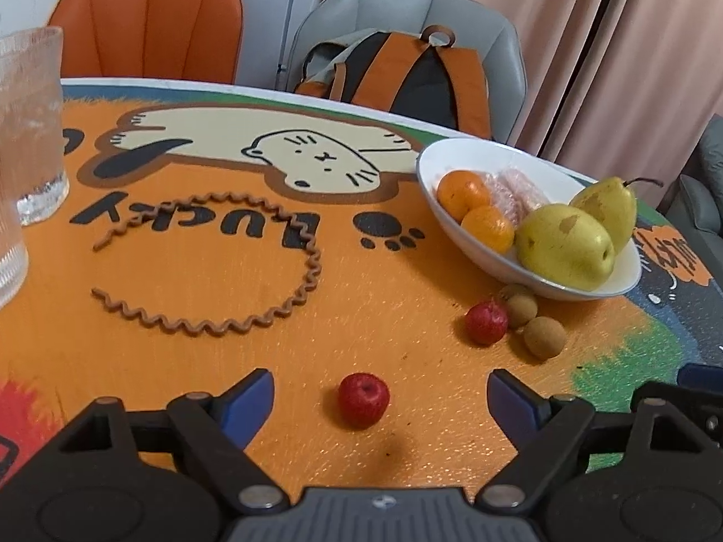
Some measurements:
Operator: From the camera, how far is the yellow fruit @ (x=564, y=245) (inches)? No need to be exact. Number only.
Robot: 10
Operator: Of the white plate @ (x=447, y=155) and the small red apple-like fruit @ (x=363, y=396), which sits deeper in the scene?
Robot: white plate
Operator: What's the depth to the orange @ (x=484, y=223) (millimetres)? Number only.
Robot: 276
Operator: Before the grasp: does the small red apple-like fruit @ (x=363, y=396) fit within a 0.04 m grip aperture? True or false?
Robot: True.
